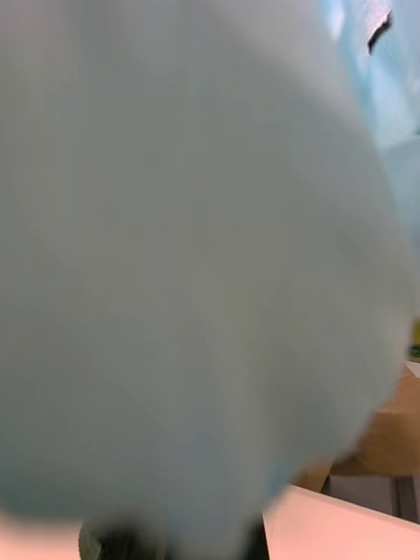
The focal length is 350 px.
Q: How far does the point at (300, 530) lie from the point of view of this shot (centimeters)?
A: The point at (300, 530) sits about 41.5 centimeters away.
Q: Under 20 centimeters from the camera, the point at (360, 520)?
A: no
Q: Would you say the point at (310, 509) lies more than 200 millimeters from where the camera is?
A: yes
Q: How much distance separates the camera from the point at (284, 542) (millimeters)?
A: It's 404 millimeters away.
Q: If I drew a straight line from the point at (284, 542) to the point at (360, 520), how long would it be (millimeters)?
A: 100 millimeters
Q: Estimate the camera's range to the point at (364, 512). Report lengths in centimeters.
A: The depth is 43.0 centimeters.
